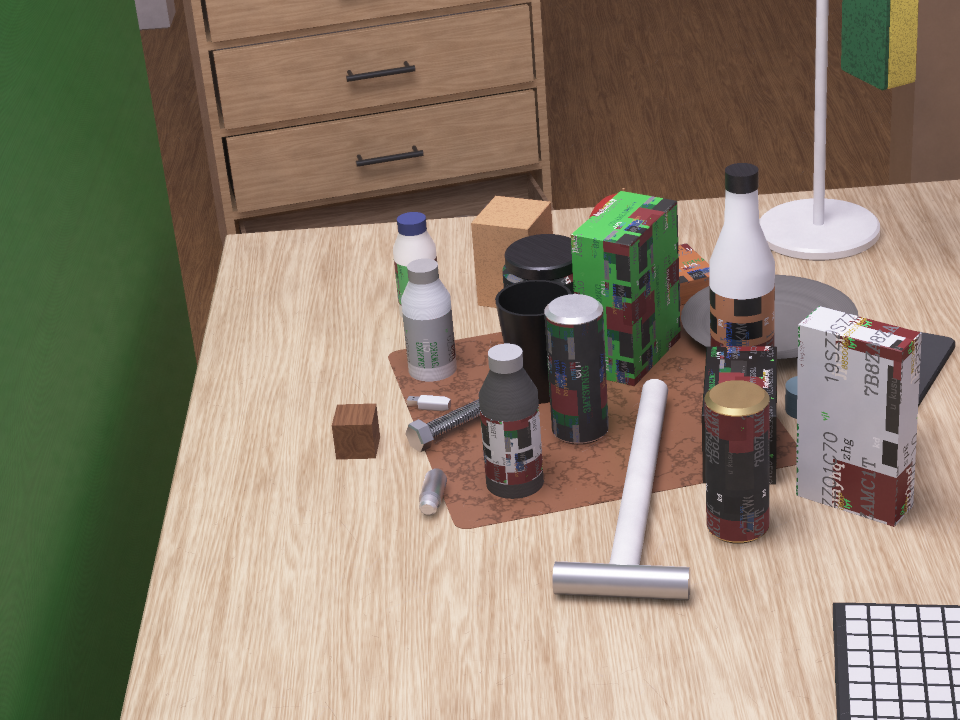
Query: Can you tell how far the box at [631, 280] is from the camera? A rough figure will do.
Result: 177 centimetres
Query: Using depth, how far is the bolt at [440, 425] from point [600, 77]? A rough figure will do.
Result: 256 centimetres
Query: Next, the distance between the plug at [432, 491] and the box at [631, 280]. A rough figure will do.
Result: 29 centimetres
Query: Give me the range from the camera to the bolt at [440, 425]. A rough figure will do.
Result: 176 centimetres
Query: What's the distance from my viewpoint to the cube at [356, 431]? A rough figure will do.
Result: 174 centimetres
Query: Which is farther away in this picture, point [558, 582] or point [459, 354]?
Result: Point [459, 354]
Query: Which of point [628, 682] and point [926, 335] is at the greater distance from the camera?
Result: Point [926, 335]
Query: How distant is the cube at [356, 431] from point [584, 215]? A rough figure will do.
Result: 54 centimetres
